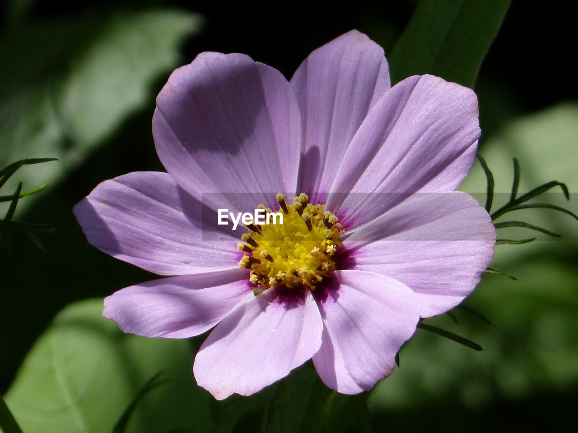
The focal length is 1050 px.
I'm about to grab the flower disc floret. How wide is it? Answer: Just about 1.9 cm.
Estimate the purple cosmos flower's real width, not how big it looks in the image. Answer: Best guess: 6.6 cm.
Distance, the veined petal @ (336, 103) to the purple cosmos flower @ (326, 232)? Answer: Roughly 2.3 cm.
